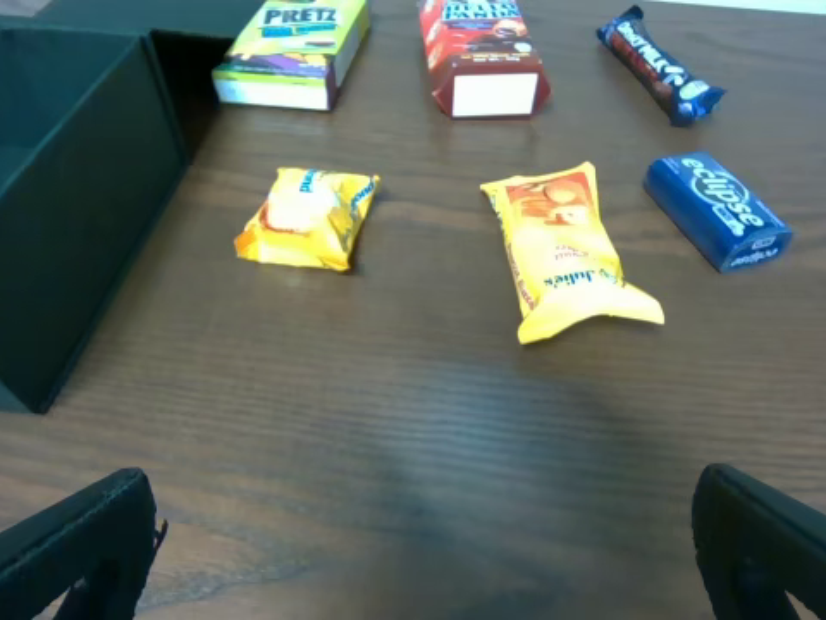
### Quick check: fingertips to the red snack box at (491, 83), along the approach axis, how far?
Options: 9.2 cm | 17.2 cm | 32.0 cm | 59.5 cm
32.0 cm

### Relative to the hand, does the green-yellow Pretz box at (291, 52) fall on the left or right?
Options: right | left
left

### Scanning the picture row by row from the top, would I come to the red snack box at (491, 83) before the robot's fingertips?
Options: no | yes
yes

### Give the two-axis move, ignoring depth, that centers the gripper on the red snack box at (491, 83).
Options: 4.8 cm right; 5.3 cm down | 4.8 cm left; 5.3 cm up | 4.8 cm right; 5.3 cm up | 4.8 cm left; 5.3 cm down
4.8 cm right; 5.3 cm up

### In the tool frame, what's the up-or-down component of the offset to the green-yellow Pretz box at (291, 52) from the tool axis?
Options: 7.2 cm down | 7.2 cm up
7.2 cm up

